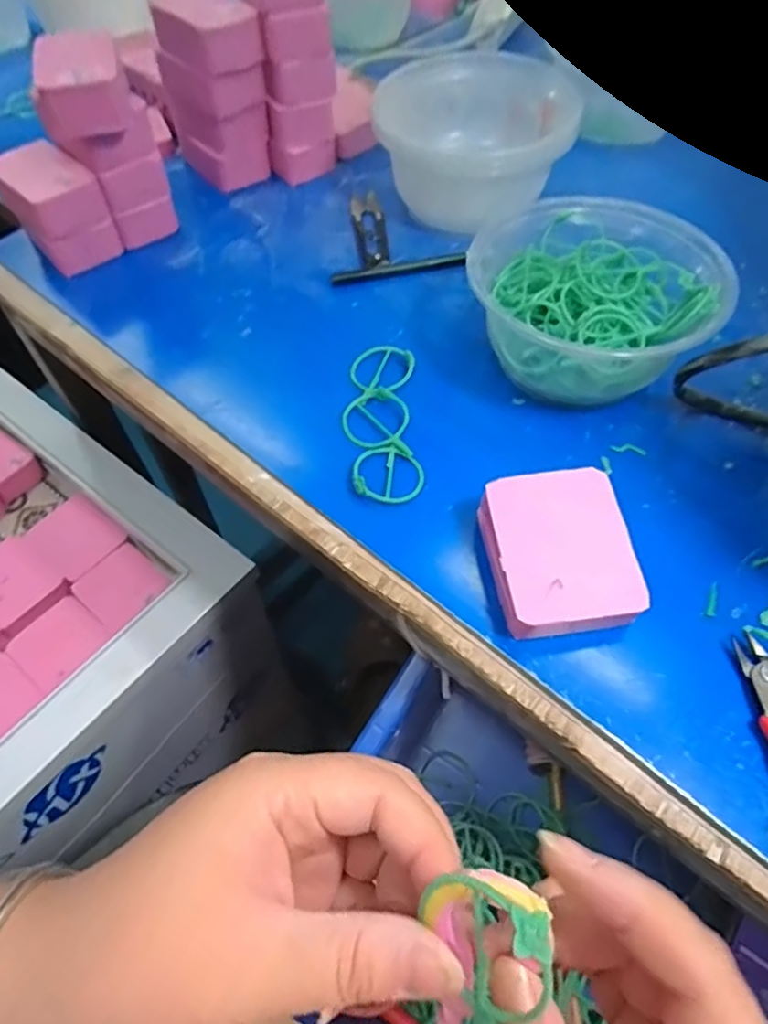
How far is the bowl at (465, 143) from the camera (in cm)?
43.8
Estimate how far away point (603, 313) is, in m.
0.323
